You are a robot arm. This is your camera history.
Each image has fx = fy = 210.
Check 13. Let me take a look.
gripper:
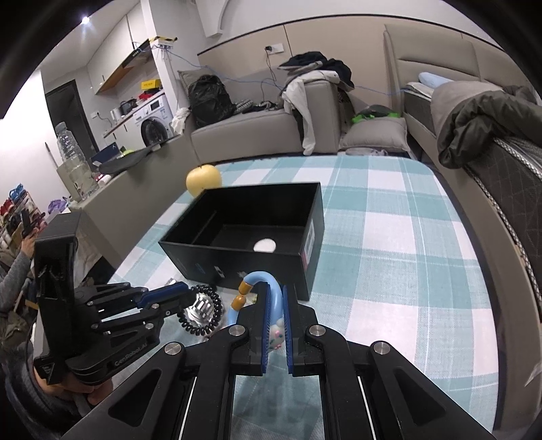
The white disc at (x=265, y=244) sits 28.0 cm from the camera.
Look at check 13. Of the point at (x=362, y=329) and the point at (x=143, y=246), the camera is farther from the point at (x=143, y=246).
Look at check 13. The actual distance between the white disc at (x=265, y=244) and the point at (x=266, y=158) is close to 133.1 cm.
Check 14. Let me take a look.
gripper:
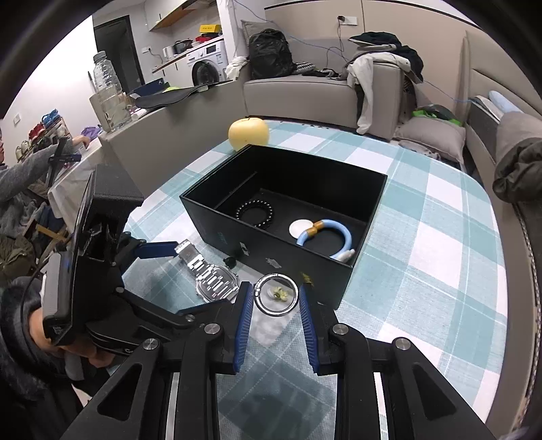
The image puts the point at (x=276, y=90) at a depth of 124.0 cm.
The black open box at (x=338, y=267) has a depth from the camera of 12.5 cm.
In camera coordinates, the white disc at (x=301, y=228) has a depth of 23.6 cm.
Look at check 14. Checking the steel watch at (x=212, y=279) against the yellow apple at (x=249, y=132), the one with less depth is the steel watch.
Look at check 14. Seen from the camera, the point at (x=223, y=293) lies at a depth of 18.2 cm.
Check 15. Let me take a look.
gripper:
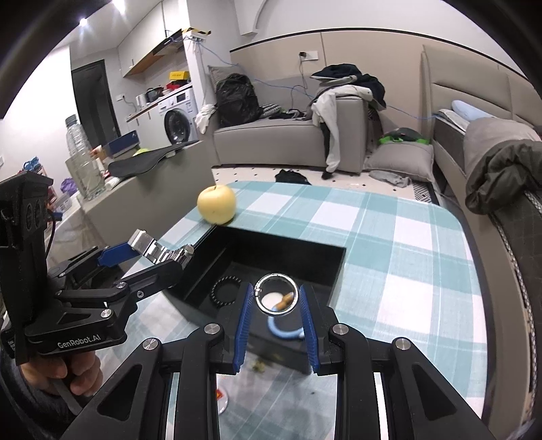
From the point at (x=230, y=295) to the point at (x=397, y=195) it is 110.5 cm.
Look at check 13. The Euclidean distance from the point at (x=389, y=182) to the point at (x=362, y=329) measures 28.2 cm.
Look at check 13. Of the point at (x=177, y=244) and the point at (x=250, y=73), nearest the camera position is the point at (x=177, y=244).
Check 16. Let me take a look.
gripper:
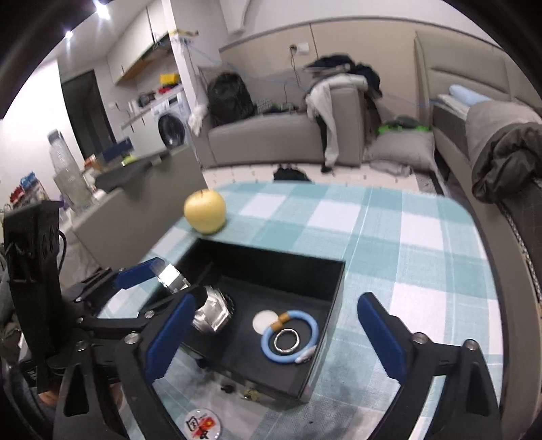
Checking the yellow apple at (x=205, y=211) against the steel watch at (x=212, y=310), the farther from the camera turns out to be the yellow apple.
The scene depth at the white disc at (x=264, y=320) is 21.6 cm.
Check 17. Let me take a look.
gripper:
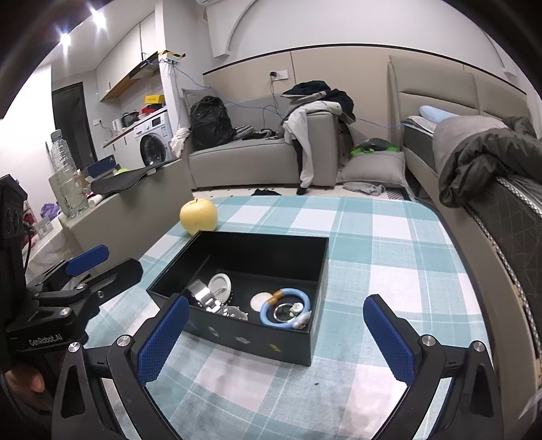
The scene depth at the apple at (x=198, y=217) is 36.1 cm.
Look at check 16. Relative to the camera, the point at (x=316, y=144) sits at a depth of 118.3 cm.
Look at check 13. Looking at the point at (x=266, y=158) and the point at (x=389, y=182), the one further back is the point at (x=266, y=158).
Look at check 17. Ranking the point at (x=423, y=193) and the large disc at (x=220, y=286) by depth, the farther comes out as the point at (x=423, y=193).
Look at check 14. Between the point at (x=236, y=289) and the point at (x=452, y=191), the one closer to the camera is the point at (x=236, y=289).
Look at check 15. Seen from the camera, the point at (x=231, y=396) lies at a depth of 16.2 cm.
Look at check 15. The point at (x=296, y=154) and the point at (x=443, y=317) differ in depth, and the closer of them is the point at (x=443, y=317).
